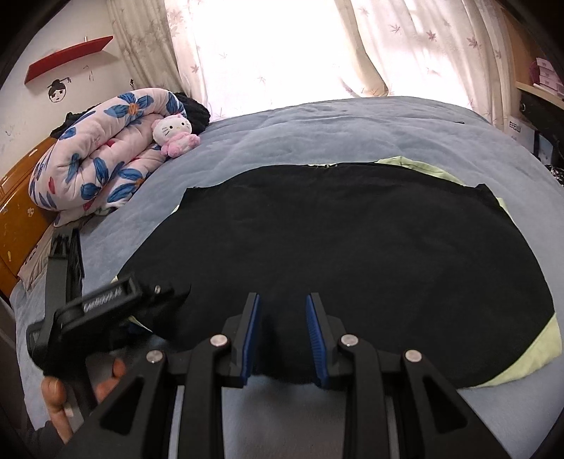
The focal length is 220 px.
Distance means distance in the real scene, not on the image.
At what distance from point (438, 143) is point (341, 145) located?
22.8cm

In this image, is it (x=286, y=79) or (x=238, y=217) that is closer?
(x=238, y=217)

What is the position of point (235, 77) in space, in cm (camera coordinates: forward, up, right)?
(86.9, 86.6, -24.5)

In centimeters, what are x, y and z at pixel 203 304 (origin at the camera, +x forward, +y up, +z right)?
(17.5, -5.4, -7.0)

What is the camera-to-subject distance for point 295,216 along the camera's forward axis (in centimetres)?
23.4

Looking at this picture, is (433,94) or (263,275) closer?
(263,275)

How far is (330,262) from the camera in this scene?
0.179m

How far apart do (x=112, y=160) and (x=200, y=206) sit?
0.507 m

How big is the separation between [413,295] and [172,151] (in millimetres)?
830

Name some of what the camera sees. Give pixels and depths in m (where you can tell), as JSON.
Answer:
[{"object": "large black garment", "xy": [335, 240], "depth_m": 0.198}, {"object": "pink plush cat", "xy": [175, 134], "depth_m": 0.671}, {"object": "rolled floral quilt", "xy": [98, 155]}, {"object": "orange headboard", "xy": [13, 211]}, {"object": "grey-blue bed", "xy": [317, 119]}]

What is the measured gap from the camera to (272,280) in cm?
17.9

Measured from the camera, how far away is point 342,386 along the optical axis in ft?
0.212

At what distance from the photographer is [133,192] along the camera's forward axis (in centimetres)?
61.0

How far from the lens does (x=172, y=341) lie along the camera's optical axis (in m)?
0.163

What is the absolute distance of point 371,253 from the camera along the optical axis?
0.569 ft

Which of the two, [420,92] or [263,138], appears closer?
[263,138]

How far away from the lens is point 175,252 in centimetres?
25.5

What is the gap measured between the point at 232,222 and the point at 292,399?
7.92 inches
